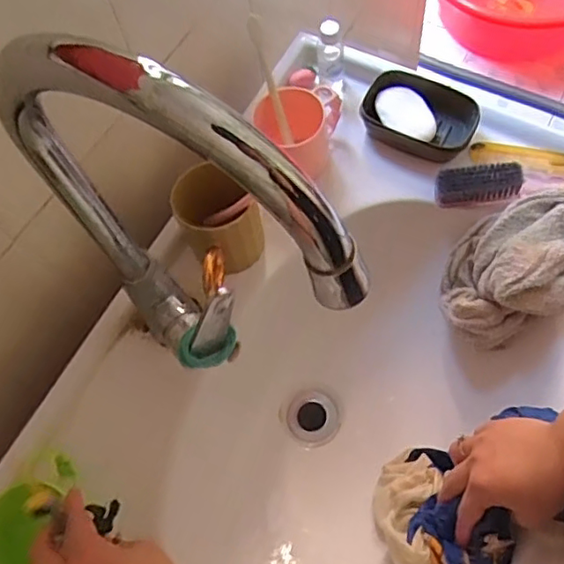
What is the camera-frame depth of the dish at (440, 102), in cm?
69.6
